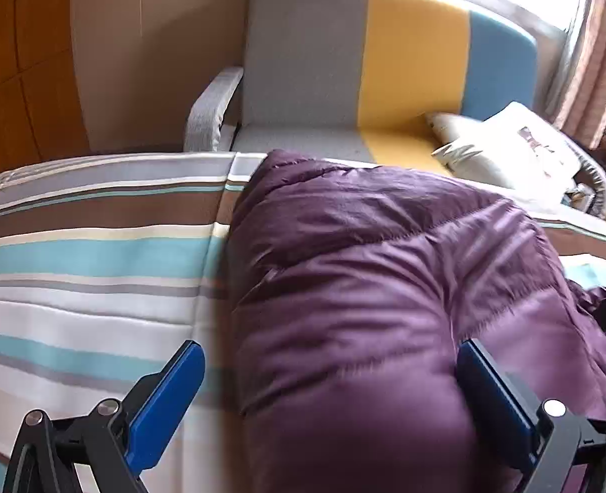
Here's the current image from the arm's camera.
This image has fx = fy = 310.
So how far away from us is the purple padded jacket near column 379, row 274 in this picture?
Approximately 132 mm.
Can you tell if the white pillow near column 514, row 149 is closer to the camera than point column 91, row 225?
No.
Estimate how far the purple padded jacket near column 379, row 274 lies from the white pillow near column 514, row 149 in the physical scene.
Approximately 698 mm.
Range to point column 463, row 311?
Approximately 126 mm.
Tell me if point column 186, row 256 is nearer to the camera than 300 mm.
Yes.
